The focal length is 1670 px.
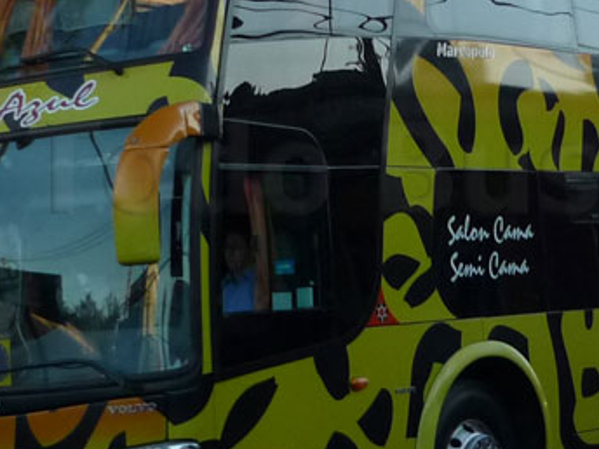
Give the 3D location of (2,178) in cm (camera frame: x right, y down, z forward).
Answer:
(-147, -23, 840)

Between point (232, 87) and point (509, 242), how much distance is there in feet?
7.96

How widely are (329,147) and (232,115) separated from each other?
776 millimetres

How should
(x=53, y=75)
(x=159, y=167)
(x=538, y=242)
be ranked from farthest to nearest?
(x=538, y=242) > (x=53, y=75) > (x=159, y=167)

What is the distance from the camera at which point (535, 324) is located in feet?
32.9

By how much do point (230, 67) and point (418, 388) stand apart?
216 cm

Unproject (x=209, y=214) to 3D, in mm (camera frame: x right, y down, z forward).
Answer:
(-424, -46, 7976)

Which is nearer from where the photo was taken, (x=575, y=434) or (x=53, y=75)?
(x=53, y=75)

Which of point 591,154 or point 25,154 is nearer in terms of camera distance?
point 25,154

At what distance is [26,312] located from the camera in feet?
27.0

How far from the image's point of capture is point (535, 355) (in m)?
9.98

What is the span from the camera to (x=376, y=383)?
29.1ft

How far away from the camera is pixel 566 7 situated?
1056 cm

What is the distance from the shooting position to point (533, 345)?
9.99 meters

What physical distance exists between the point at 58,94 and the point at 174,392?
64.4 inches

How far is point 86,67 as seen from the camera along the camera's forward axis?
8401 millimetres

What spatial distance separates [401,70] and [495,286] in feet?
4.73

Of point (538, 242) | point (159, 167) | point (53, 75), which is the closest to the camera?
point (159, 167)

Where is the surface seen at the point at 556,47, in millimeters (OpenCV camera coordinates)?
(1612, -1110, 10396)

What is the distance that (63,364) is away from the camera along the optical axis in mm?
8094

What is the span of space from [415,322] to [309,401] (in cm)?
99

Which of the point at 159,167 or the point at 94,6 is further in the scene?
the point at 94,6

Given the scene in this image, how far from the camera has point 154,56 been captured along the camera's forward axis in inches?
326
